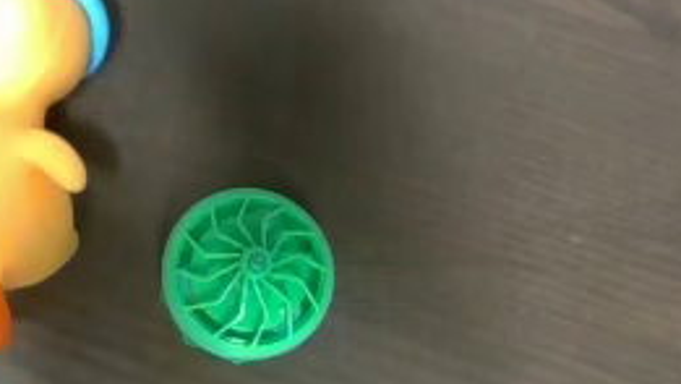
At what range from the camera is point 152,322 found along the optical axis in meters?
0.263

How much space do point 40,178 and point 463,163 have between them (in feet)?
0.488

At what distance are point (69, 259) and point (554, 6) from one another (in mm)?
197

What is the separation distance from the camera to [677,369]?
309 mm

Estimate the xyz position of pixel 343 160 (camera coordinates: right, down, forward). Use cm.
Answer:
(-0.1, -1.0, 29.7)

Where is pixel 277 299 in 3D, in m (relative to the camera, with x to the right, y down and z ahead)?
(-0.019, 0.031, 0.247)

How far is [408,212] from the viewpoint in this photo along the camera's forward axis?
29.8 centimetres

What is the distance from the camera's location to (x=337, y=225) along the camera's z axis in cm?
29.0

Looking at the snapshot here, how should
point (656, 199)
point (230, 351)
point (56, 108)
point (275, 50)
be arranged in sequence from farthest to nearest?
1. point (656, 199)
2. point (275, 50)
3. point (56, 108)
4. point (230, 351)

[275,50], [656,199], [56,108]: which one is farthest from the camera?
[656,199]

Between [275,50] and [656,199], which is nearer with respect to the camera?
[275,50]

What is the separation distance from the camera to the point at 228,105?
291mm

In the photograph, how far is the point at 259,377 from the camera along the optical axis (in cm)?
26.8

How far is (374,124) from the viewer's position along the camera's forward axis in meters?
0.304

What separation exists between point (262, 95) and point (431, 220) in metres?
0.072

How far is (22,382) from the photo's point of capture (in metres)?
0.247

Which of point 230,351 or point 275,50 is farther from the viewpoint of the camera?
point 275,50

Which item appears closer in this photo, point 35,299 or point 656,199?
point 35,299

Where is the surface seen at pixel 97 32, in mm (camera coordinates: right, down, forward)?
(-75, -49, 258)

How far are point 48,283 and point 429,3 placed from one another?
6.57 inches

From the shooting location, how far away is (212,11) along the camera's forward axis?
11.78 inches

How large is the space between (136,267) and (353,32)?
11.3 centimetres

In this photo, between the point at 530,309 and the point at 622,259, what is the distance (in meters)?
0.039
